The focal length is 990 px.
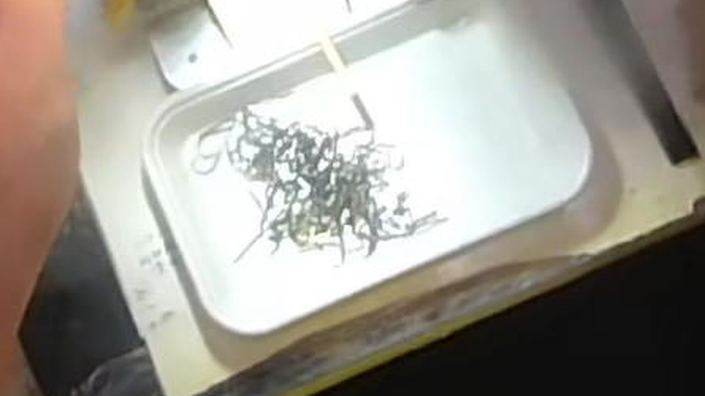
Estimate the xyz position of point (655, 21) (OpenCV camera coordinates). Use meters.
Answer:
(0.136, -0.080, 0.450)

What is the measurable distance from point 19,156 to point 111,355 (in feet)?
0.527

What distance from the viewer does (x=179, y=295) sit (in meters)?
0.431

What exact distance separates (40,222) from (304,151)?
149mm

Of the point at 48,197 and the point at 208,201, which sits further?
the point at 208,201

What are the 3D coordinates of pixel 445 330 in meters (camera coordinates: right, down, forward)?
(0.041, 0.058, 0.433)

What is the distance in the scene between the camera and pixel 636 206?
434 mm

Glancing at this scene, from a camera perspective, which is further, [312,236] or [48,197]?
[312,236]

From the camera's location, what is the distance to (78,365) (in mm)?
427

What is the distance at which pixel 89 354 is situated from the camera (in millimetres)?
427

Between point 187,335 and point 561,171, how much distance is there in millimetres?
175

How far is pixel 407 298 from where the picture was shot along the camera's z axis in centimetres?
42.9

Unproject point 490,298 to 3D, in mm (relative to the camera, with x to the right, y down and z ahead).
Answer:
(60, 44, 434)

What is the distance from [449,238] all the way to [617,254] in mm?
74

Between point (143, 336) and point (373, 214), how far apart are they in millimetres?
113

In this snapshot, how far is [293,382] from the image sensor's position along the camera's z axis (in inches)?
16.88

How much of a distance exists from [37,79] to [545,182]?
0.221 m

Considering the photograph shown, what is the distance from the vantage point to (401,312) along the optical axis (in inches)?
16.91

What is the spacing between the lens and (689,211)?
43.2 cm

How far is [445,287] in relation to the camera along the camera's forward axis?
0.430 m
